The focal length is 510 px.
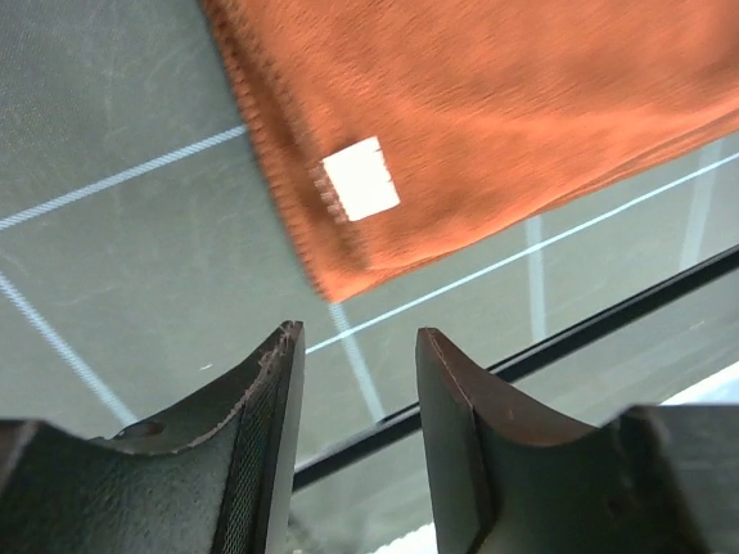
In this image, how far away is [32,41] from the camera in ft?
0.467

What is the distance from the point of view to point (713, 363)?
386 millimetres

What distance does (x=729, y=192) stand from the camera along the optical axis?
0.945 ft

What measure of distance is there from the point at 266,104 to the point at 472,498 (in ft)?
0.465

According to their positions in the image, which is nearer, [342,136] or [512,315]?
[342,136]

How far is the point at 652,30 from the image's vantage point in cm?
20.5

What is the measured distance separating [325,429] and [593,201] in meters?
0.184

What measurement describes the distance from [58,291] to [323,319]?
0.106 meters

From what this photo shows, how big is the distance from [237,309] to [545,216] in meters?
0.153

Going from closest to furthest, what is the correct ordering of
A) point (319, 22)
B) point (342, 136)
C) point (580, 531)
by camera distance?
point (580, 531) < point (319, 22) < point (342, 136)

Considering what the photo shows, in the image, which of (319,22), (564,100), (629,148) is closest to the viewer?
(319,22)

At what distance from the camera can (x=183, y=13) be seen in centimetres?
15.1

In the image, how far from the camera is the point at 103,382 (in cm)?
21.0

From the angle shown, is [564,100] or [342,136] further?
[564,100]

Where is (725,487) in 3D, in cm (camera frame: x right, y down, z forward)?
(2.2, 1.3, 3.1)

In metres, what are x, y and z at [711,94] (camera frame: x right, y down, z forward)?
(0.154, -0.082, 0.224)

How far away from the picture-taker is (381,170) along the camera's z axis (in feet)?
0.634

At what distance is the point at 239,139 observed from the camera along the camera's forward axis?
177 mm

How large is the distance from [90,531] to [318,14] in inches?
6.29

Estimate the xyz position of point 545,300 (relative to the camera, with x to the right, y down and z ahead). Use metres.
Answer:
(0.098, 0.013, 0.281)

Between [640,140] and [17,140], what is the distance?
0.246 metres

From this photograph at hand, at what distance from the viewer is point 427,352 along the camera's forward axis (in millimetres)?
120

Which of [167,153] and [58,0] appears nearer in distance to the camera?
[58,0]
